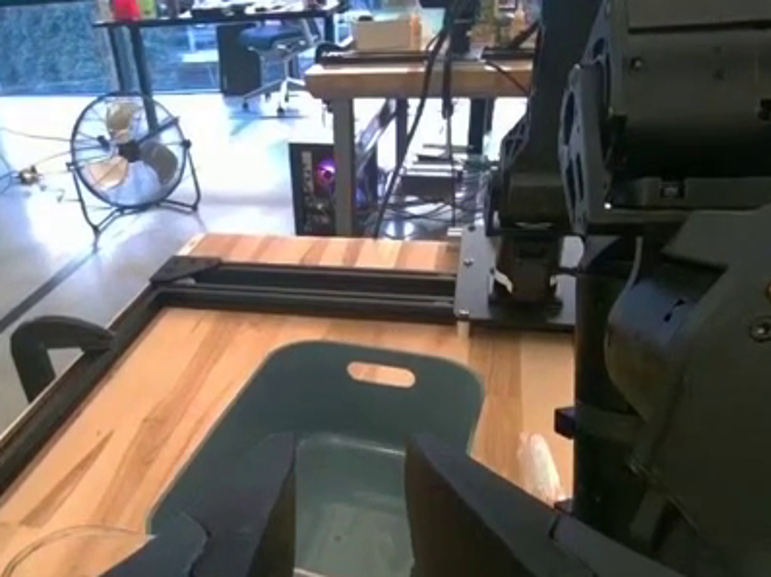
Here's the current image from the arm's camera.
Distance of the teal tray @ (355, 405) from the gripper fingertips (m)? No need to be exact. Reply in plain English. -> roughly 0.34 metres
